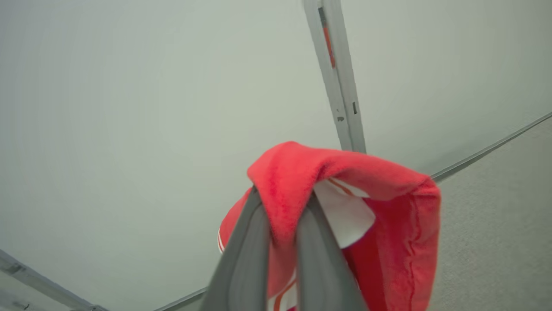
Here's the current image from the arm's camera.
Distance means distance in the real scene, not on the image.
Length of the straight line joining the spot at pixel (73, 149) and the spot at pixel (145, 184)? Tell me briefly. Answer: Approximately 0.170 m.
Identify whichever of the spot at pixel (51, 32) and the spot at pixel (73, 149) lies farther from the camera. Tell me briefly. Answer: The spot at pixel (73, 149), I'd say.
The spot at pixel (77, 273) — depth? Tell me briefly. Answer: Close to 0.617 m.
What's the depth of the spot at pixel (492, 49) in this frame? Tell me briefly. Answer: It's about 0.571 m away.
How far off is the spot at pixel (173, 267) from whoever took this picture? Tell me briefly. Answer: Its depth is about 0.684 m.
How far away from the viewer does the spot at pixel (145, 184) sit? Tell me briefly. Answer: I'd estimate 0.535 m.
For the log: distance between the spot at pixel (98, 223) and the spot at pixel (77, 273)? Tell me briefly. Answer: About 0.238 m apart.
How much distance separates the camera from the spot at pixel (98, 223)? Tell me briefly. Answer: Looks like 0.556 m.
